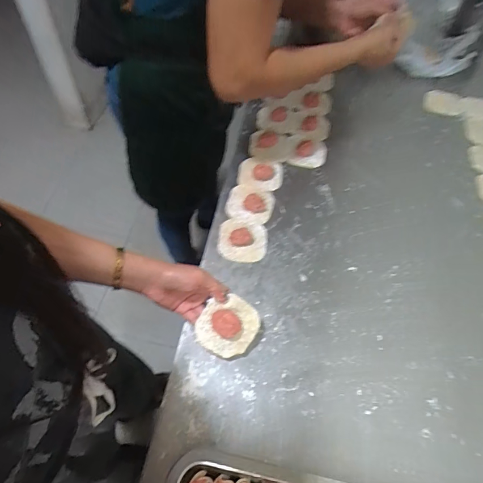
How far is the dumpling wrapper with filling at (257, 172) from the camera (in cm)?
70.6
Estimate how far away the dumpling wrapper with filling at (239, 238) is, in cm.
61.7
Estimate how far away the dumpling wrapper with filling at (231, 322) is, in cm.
50.4
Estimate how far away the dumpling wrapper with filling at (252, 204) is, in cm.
66.2
